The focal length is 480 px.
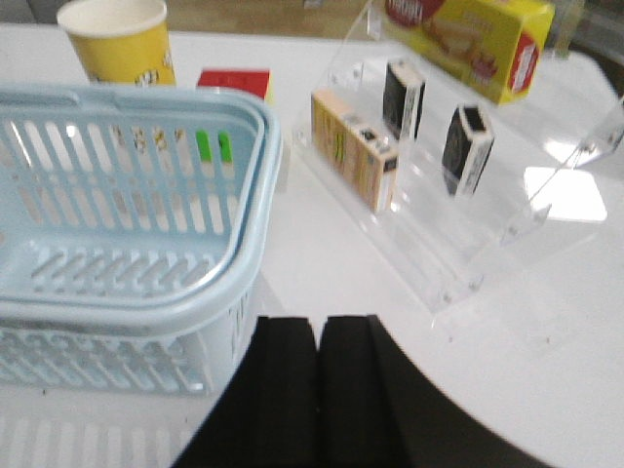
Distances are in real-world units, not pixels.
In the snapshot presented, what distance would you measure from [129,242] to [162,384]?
0.624 feet

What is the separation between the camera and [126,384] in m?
0.38

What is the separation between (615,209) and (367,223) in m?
0.29

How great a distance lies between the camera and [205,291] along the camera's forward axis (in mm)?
254

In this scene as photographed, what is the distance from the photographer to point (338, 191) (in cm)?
58.0

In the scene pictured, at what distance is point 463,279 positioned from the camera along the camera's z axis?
18.93 inches

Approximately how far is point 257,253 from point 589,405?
32.0 centimetres

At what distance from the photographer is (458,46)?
46.4 cm

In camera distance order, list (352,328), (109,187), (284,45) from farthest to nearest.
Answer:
(284,45), (109,187), (352,328)

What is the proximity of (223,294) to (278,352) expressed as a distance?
0.16m

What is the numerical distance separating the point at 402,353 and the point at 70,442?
38.1 cm

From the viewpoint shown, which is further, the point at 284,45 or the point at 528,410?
the point at 284,45

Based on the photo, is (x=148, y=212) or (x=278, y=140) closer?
(x=278, y=140)

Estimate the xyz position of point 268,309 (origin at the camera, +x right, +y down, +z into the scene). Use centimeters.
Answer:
(-3.9, 8.4, 46.4)

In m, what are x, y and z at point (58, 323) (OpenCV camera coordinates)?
(-0.128, 0.052, 0.249)

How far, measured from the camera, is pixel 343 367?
9.6cm

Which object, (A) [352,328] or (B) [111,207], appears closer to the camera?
(A) [352,328]

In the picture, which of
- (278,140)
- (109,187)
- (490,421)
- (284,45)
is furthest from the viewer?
(284,45)

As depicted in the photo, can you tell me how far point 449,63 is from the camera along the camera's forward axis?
0.49 meters

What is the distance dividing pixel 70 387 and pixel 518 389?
1.227 ft

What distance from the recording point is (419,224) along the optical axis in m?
0.55

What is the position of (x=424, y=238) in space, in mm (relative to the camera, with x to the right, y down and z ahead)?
(127, 17, 530)

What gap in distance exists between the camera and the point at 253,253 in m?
0.28
